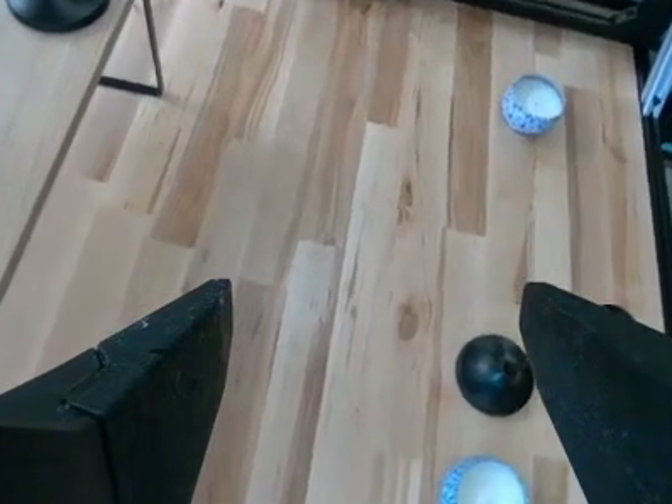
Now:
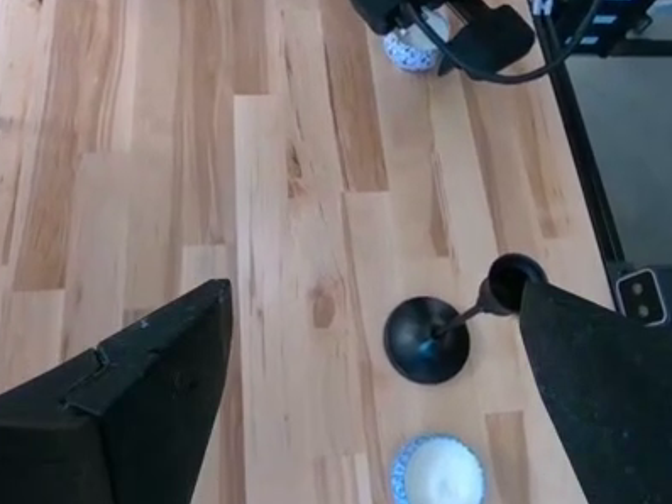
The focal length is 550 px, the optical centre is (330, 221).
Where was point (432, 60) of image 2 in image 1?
[546, 127]
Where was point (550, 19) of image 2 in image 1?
[657, 122]
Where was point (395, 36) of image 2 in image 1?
[516, 102]
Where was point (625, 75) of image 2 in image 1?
out of view
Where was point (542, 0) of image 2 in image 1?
[653, 104]
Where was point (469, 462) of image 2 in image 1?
[516, 491]
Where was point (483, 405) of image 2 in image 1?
[534, 446]
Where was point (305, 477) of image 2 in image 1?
[364, 466]
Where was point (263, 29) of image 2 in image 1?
[402, 71]
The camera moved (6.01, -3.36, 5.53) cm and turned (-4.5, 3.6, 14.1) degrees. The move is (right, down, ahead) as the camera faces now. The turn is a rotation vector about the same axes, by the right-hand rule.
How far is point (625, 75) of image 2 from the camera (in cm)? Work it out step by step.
In image 1: out of view, so can't triangulate
Depth by eye ≈ 178.8 cm
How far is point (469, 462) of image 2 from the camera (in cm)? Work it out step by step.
In image 1: (516, 491)
Lens distortion: small
Without the rotation = (516, 491) rotated by (4.5, -3.6, -14.1) degrees = (525, 389)
Shift in y = 389 - 462 = -73 px
Pixels from centre = 389 - 221 = 168 px
Depth = (focal length · move down - pixels from centre · move ahead) / shift = (550 · (-3.36) - 168 · 5.53) / (-73) = (-1848 - 929.04) / (-73) = -2777.04 / (-73) = 38.0 cm
